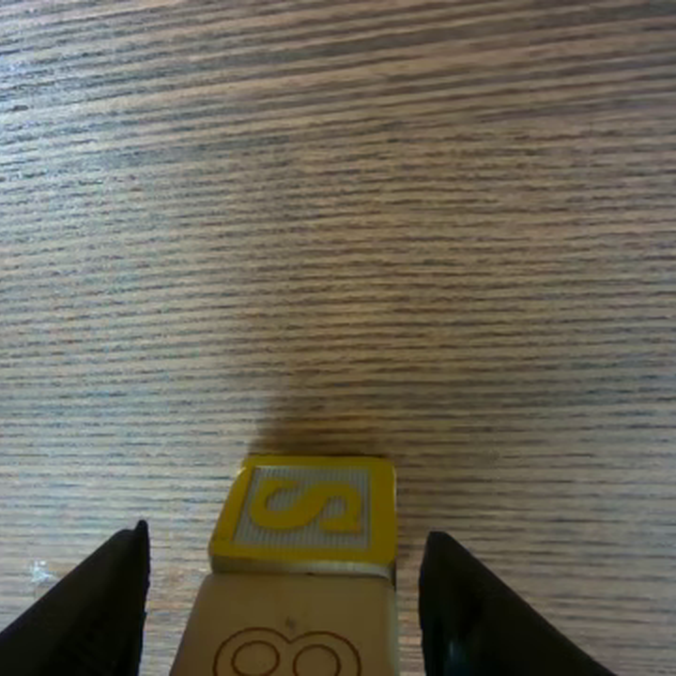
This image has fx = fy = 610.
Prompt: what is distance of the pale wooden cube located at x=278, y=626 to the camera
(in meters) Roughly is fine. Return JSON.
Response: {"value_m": 0.08}

